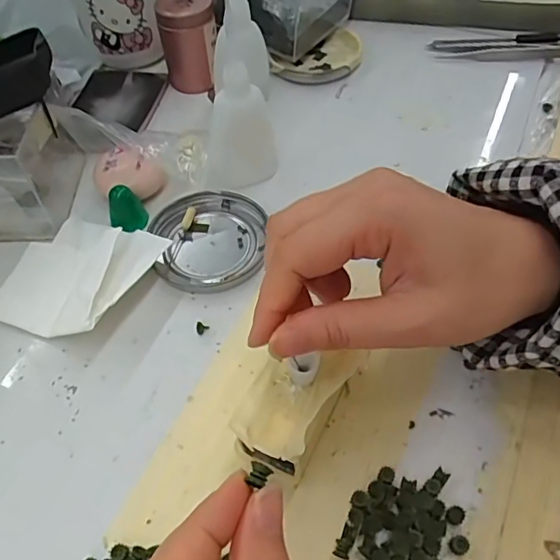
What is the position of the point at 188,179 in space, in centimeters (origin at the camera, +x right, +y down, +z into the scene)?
(-6.1, -6.7, 34.9)

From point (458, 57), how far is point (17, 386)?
0.423 meters

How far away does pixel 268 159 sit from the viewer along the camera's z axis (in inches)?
14.05

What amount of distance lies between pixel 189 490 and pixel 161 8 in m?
0.343

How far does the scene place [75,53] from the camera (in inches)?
17.91

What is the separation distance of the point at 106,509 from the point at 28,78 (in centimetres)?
24.3

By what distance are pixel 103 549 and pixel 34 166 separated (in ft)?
0.902

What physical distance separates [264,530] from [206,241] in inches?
8.60

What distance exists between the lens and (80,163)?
1.250ft

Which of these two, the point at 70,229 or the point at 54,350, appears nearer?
the point at 54,350

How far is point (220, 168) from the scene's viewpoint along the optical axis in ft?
1.180

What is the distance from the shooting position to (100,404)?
274mm

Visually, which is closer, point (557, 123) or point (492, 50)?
point (557, 123)

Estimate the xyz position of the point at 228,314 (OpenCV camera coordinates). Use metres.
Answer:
(-0.030, 0.021, 0.305)

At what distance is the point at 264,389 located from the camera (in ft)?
0.797

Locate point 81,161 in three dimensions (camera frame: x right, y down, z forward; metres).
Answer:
(-0.146, -0.087, 0.382)

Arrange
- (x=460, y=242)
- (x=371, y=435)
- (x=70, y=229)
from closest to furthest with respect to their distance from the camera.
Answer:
(x=460, y=242) < (x=371, y=435) < (x=70, y=229)

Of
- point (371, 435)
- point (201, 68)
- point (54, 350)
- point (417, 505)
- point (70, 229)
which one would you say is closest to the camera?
point (417, 505)

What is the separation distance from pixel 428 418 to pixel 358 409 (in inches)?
1.38

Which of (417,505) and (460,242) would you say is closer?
(460,242)

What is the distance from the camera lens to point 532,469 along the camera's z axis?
24.6 cm

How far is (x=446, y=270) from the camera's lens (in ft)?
0.652

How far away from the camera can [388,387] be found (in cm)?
27.4
